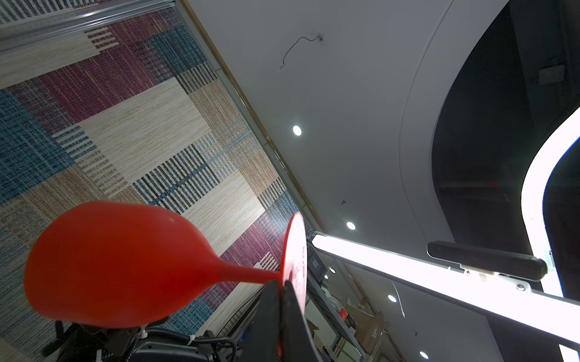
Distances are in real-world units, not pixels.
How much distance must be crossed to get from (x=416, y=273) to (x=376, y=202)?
5.835ft

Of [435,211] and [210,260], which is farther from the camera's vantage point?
[435,211]

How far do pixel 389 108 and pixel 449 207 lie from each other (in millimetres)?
1028

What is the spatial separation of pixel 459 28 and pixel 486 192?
3.950ft

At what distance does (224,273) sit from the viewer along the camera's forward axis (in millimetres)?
117

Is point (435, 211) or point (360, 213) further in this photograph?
point (360, 213)

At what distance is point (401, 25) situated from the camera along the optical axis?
1.164 m

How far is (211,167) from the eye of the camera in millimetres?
733

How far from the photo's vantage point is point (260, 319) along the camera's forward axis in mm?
73

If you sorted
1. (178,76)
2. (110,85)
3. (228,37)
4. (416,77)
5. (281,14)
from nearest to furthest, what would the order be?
1. (110,85)
2. (178,76)
3. (416,77)
4. (281,14)
5. (228,37)

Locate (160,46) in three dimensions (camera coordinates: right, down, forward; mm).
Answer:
(-391, -398, 673)

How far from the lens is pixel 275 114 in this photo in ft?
8.332

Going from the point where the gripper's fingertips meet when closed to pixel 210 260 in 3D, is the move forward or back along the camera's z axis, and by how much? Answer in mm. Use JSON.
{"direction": "forward", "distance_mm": 24}

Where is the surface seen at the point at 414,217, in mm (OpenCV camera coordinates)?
(1310, 385, 1954)

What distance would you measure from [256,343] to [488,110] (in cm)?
187.1

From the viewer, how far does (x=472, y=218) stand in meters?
1.895

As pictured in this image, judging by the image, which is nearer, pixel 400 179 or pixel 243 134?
pixel 243 134

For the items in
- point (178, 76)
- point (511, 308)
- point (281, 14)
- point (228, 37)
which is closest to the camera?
point (511, 308)

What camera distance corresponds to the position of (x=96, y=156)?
0.577 m

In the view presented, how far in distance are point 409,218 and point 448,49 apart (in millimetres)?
1432

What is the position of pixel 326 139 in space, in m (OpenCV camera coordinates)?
(0.510, -0.355, 2.162)

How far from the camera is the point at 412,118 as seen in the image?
1430 mm

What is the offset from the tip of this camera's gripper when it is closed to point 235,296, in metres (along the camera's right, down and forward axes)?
(-0.162, 0.383, 0.678)

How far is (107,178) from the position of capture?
1.930 ft

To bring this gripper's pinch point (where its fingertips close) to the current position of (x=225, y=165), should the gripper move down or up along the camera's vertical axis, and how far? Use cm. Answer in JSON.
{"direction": "up", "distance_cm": 8.5}

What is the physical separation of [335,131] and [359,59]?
2.201ft

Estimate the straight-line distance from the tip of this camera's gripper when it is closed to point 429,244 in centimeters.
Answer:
50.5
